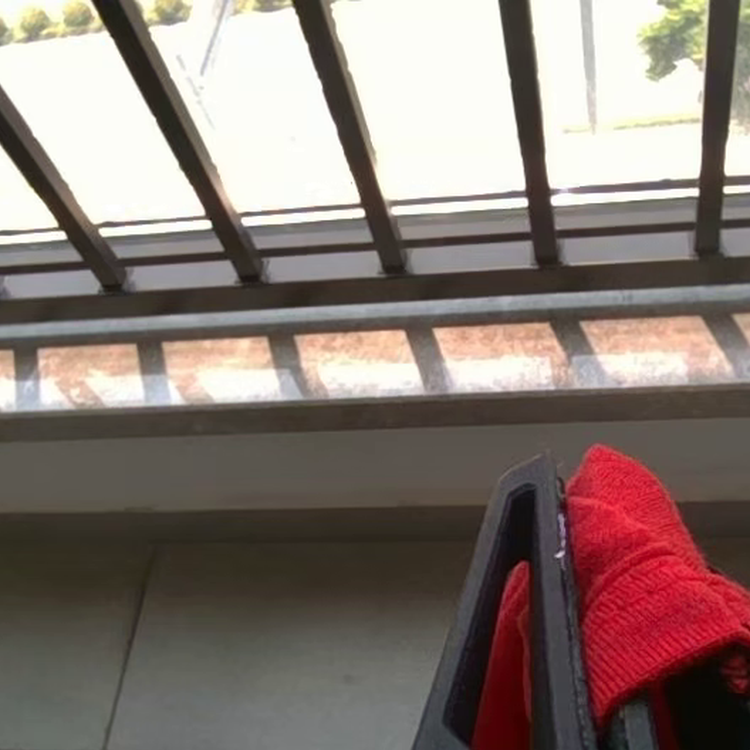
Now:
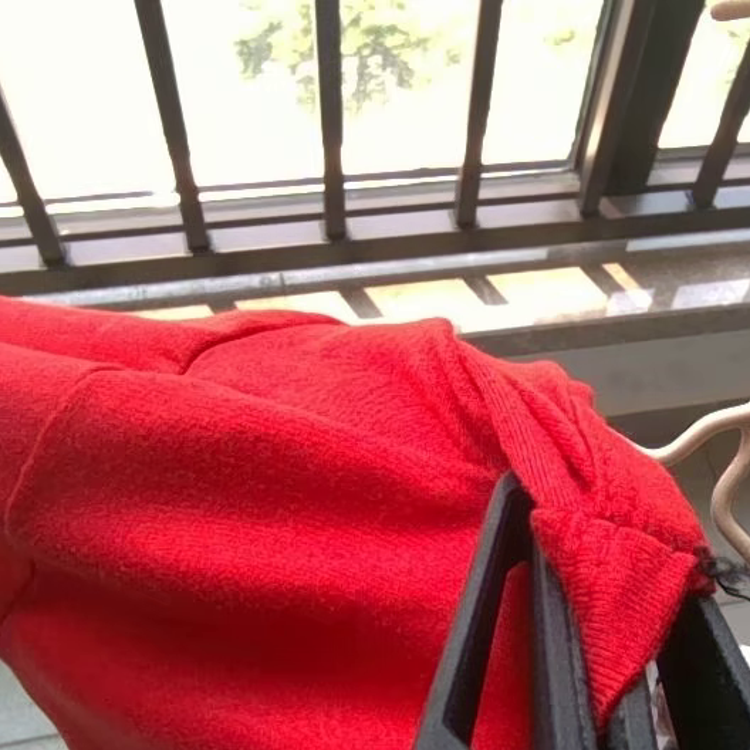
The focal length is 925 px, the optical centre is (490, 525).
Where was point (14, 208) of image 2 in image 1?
[518, 199]
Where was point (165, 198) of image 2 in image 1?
[683, 190]
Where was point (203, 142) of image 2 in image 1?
[737, 127]
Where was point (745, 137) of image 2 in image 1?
out of view
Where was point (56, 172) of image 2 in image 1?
[565, 162]
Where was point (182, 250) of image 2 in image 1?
[686, 252]
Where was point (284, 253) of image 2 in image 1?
out of view
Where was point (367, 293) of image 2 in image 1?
out of view
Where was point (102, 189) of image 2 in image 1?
[608, 181]
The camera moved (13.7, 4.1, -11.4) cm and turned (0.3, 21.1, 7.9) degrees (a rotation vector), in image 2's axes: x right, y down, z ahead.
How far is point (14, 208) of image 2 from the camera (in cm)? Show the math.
Same point in image 1: (518, 199)
Lens distortion: small
With the camera's turn undone = (518, 199) rotated by (-0.3, -21.1, -7.9) degrees = (117, 206)
Shift in x = 117 - 14 = 103 px
Pixels from centre = 117 - 490 = -373 px
Depth = (focal length × move right - pixels from centre × move ahead) / shift = (925 × 13.7 - (-373) × (-11.4)) / 103 = (12672.5 - 4252.2) / 103 = 8420.3 / 103 = 81.8 cm
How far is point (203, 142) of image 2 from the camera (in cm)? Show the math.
Same point in image 1: (737, 127)
Lens distortion: small
With the camera's turn undone = (737, 127) rotated by (-0.3, -21.1, -7.9) degrees = (336, 134)
Shift in x = 336 - 203 = 133 px
Pixels from centre = 336 - 490 = -154 px
Depth = (focal length × move right - pixels from centre × move ahead) / shift = (925 × 13.7 - (-154) × (-11.4)) / 133 = (12672.5 - 1755.6) / 133 = 10916.9 / 133 = 82.1 cm
